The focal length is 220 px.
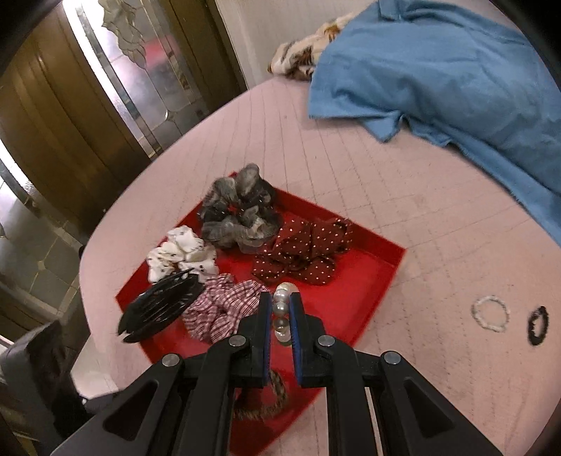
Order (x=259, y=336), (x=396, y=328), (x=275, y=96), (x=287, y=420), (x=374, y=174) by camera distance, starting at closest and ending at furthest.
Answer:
1. (x=259, y=336)
2. (x=287, y=420)
3. (x=396, y=328)
4. (x=374, y=174)
5. (x=275, y=96)

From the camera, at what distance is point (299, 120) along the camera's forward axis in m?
0.388

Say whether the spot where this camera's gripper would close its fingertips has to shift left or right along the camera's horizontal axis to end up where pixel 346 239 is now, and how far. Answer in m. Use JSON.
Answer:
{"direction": "right", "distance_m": 0.060}

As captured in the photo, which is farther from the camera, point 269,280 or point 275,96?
point 275,96

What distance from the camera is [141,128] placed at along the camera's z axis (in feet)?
2.081

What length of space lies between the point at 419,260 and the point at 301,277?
13.5cm

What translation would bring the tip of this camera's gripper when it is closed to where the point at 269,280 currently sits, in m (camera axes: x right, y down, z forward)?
(-0.008, -0.001, 0.076)

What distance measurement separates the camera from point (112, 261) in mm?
306

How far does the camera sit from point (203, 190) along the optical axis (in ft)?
1.095

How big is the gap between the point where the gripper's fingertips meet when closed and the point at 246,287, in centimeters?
6.6

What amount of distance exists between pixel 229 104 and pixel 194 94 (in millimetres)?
371

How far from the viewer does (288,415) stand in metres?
0.146

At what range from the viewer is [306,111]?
400 mm

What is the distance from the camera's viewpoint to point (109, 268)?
0.989ft

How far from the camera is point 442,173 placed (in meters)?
0.255

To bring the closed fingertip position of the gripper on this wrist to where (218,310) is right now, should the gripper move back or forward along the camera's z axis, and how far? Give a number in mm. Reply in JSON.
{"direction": "forward", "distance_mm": 55}

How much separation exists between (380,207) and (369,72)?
0.988 feet

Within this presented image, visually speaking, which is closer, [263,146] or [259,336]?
[259,336]

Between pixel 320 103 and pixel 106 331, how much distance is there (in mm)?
556

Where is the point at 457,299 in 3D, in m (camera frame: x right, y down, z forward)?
(0.194, 0.061, 0.165)

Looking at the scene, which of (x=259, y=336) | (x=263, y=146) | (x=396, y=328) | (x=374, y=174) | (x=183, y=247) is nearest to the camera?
(x=259, y=336)

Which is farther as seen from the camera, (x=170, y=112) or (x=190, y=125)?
(x=190, y=125)

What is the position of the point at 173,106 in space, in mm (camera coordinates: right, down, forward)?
(-430, -564, 690)

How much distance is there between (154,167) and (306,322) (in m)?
0.523

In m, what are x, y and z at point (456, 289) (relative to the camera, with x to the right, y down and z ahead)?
(0.197, 0.051, 0.172)

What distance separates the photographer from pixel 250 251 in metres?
0.213

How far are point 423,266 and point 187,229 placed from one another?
0.857 ft
